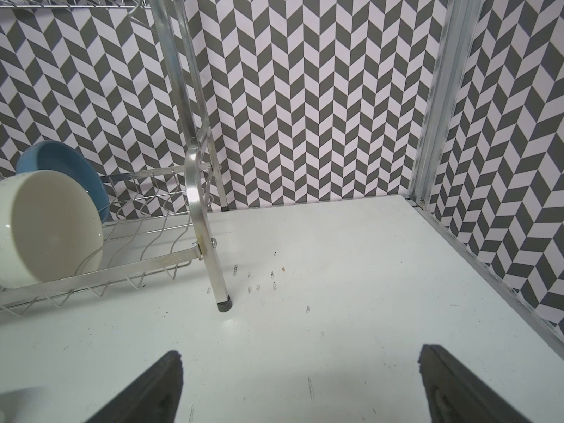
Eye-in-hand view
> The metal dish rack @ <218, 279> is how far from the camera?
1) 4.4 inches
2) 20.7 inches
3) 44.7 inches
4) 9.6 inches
4
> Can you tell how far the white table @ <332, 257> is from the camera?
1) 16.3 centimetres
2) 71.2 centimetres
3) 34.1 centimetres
3
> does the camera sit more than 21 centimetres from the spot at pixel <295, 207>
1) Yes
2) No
1
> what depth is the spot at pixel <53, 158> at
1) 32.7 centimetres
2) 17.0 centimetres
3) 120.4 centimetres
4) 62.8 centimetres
1
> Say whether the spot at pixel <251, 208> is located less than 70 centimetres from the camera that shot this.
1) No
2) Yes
2
